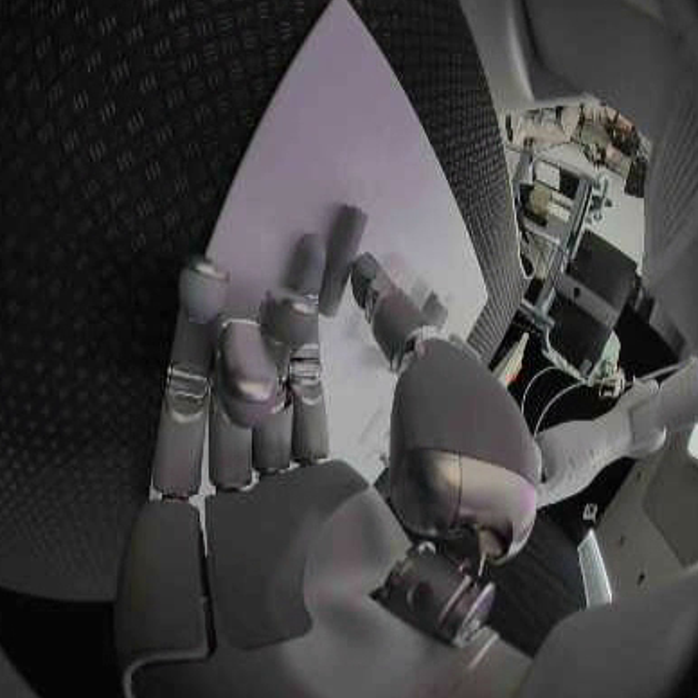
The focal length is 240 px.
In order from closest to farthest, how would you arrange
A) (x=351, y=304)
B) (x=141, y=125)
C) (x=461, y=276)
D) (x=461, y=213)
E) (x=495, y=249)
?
(x=141, y=125) → (x=351, y=304) → (x=461, y=213) → (x=461, y=276) → (x=495, y=249)

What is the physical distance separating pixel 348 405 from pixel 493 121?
10.50 inches

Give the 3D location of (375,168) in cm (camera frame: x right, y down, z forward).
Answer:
(1.6, -8.1, 12.0)

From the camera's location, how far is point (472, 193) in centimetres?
19.9

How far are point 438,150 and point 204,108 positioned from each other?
0.151m

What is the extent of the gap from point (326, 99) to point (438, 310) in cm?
14.2

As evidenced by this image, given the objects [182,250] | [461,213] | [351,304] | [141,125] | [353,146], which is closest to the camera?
[141,125]

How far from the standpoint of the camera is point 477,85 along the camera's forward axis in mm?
138

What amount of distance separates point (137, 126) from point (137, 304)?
2.43 inches

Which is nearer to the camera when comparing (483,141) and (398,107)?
(398,107)

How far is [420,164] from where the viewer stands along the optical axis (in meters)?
0.140

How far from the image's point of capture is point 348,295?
0.156 meters

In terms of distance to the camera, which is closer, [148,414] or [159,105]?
[159,105]

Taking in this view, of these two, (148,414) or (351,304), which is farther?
(351,304)

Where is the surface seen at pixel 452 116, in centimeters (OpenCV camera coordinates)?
(8.1, -13.5, 13.8)

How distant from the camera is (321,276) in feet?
0.405

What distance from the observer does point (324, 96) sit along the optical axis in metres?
0.085

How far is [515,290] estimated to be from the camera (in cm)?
50.8

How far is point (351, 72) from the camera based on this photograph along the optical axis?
8.5 centimetres

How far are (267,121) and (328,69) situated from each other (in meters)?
0.036

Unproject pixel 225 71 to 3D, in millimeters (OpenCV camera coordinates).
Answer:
(-46, -86, 60)

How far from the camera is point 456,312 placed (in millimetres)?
282

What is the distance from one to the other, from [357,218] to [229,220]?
66 millimetres
